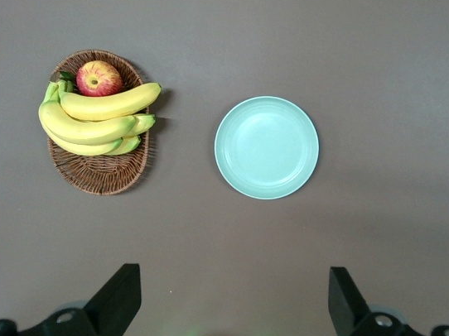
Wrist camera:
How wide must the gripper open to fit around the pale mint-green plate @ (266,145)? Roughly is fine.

20 centimeters

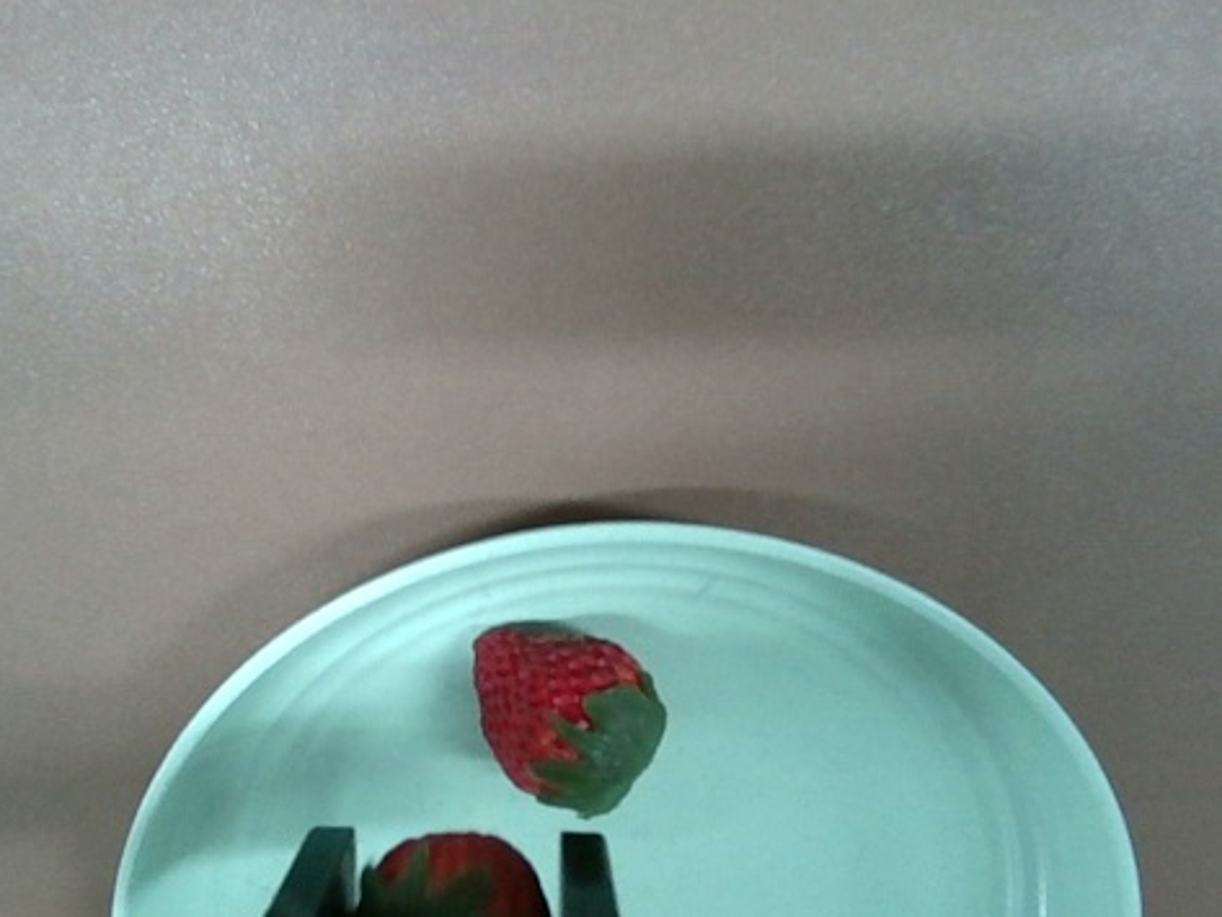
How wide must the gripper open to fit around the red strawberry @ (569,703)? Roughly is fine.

4 centimeters

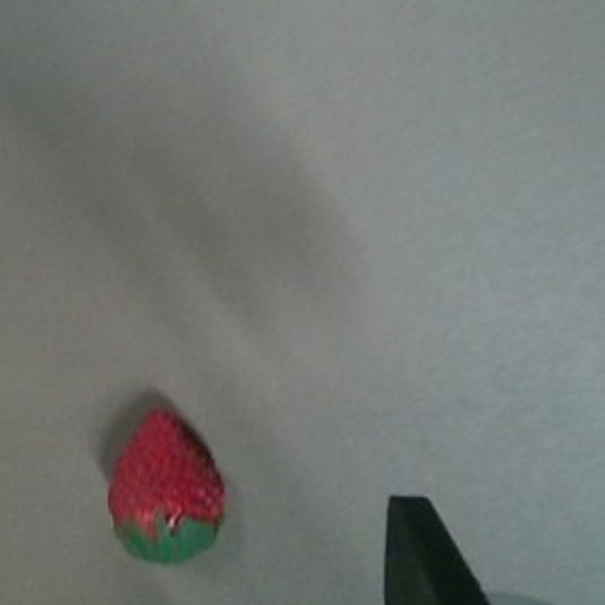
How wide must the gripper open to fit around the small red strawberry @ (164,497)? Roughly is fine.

3 centimeters

